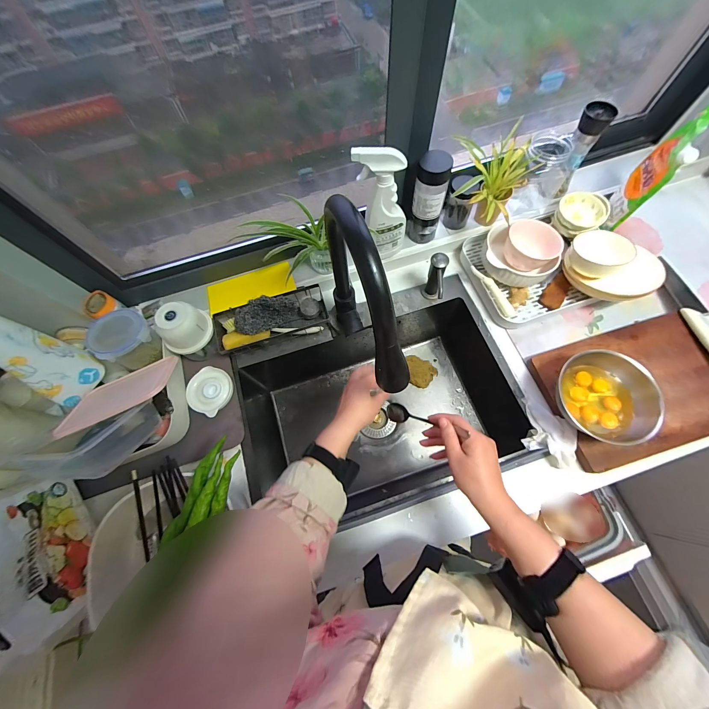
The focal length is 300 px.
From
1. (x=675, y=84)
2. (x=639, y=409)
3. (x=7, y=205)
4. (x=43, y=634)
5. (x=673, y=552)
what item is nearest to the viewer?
(x=43, y=634)

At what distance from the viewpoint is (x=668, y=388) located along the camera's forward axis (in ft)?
1.916

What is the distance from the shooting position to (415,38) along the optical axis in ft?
1.368

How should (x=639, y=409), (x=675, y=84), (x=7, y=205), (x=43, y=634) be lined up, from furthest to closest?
(x=675, y=84), (x=639, y=409), (x=7, y=205), (x=43, y=634)

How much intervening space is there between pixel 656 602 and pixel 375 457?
4.569 feet

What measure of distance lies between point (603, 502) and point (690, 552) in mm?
925

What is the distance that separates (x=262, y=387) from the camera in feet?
2.605

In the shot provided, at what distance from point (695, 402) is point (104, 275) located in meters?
1.202

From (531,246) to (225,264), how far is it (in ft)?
2.325

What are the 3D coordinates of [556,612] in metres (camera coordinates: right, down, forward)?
(0.209, 0.267, 0.308)

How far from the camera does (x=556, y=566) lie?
12.63 inches

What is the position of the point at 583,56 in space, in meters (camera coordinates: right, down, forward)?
(0.739, -0.963, 0.962)

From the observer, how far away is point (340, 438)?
46.3cm

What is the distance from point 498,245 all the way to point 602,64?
0.803m

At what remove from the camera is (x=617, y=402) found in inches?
22.33

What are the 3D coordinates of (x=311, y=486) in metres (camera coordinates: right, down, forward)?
(-0.058, 0.176, 0.396)

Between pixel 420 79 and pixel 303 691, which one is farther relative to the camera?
pixel 420 79

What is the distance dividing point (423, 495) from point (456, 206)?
0.643 m

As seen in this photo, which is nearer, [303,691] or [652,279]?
[303,691]

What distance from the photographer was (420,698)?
0.667ft

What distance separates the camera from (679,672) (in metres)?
0.247

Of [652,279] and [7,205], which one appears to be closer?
[7,205]

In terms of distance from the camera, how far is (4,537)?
1.228ft
